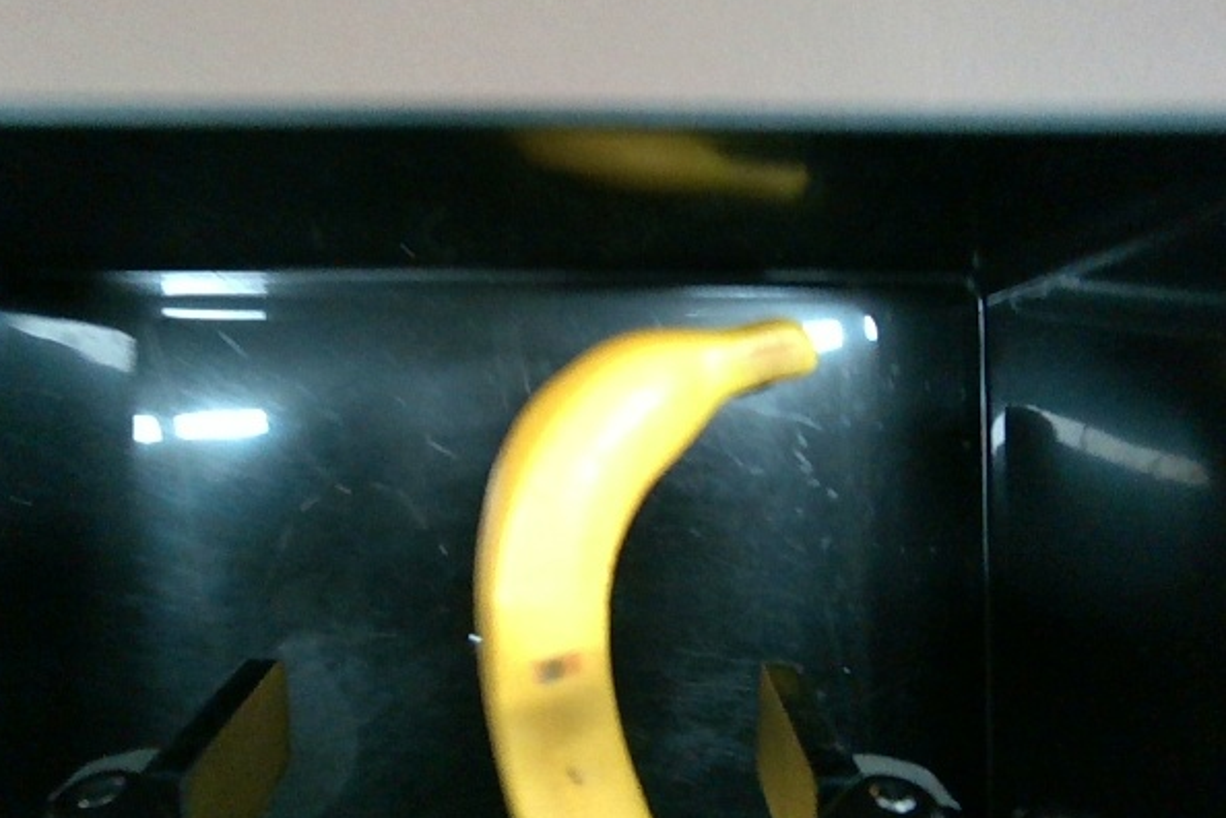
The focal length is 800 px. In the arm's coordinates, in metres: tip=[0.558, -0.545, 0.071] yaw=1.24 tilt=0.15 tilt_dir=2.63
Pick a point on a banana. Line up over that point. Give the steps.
Banana: pixel (622, 412)
Going straight down, the gripper lands at: (526, 668)
Offset right in the picture ≈ 0.026 m
Offset up in the picture ≈ 0.063 m
Picture right, in the arm's axes = (cos(yaw), sin(yaw)) = (cos(1.24), sin(1.24)) = (0.325, 0.946)
Picture up, in the arm's axes = (-sin(yaw), cos(yaw)) = (-0.946, 0.325)
Move = offset right × picture right + offset up × picture up = 0.026 × (0.325, 0.946) + 0.063 × (-0.946, 0.325) = (-0.051, 0.045) m
Target = tip + move = (0.558, -0.545) + (-0.051, 0.045) = (0.507, -0.500) m
Length of the move = √((-0.051)² + 0.045²) = 0.068 m
Lined up already (within 0.02 m)? 0.068 ≥ 0.02, so no
